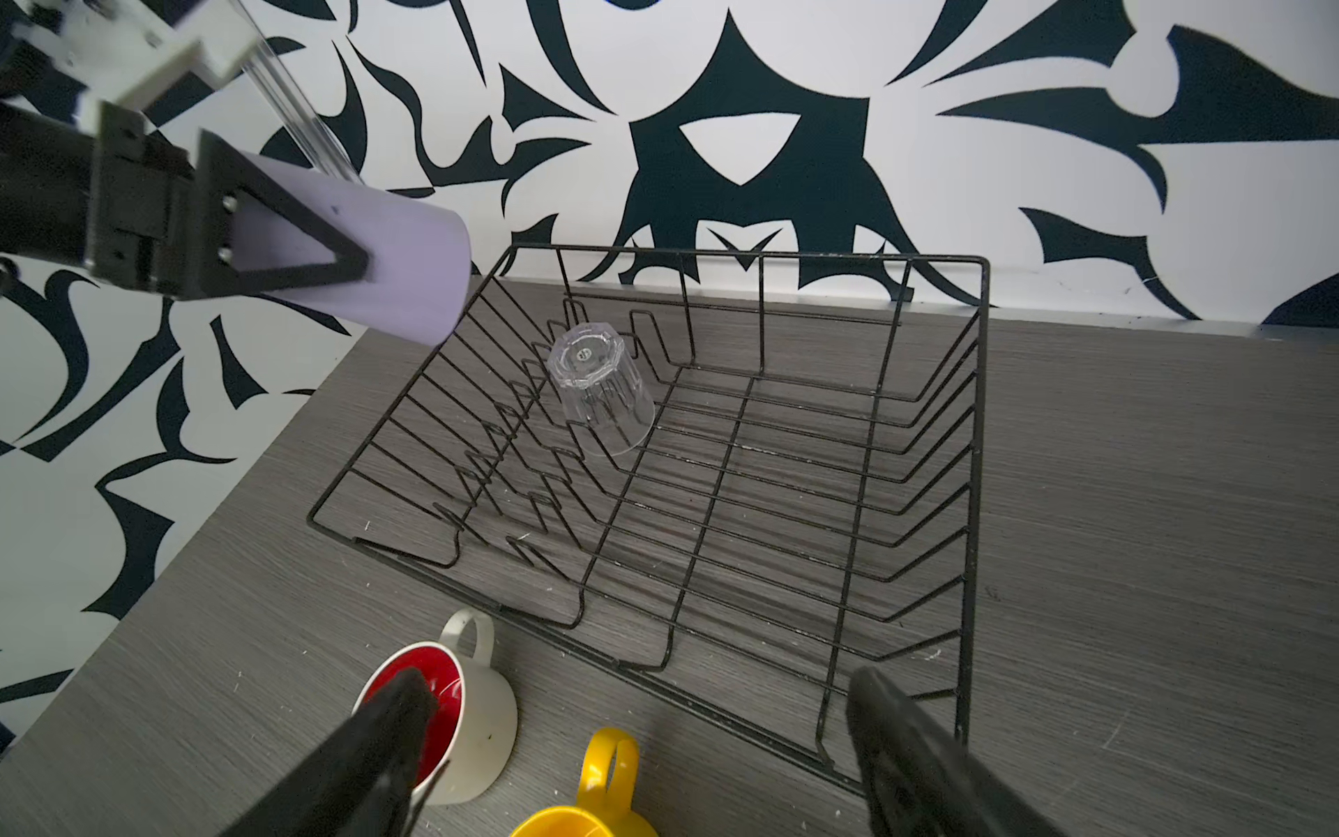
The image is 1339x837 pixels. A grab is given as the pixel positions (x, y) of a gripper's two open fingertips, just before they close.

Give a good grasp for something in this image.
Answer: [[607, 693], [626, 644]]

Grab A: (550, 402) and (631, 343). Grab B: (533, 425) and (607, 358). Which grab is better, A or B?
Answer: A

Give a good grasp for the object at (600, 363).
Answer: [[552, 405], [642, 356]]

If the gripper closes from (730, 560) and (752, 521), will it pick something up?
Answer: Yes

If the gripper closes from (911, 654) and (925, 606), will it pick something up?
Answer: No

